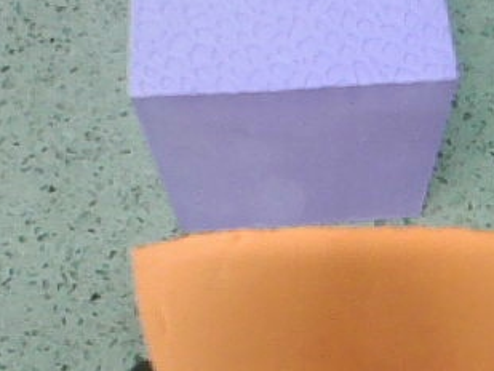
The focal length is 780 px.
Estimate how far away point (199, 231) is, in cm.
19.3
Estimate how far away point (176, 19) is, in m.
0.15
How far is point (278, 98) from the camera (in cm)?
14.4
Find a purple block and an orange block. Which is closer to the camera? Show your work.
Purple block: at (293, 69), depth: about 14.4 cm
Orange block: at (333, 363), depth: about 10.3 cm
Comparison: 10.3 < 14.4
Closer to the camera: orange block
